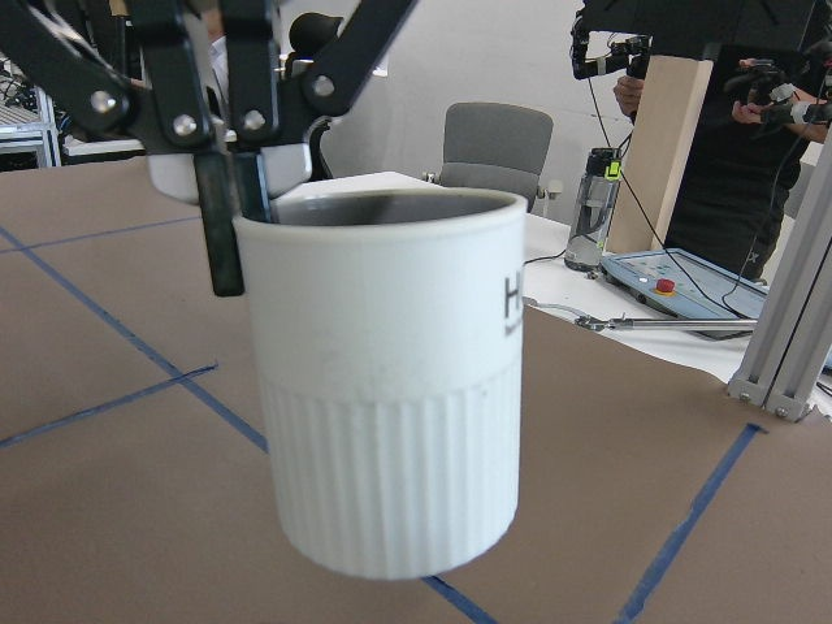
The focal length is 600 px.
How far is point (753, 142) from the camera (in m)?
1.306
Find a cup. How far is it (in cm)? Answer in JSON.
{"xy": [385, 304], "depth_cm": 15.5}
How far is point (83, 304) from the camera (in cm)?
65.8
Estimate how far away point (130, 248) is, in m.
0.811
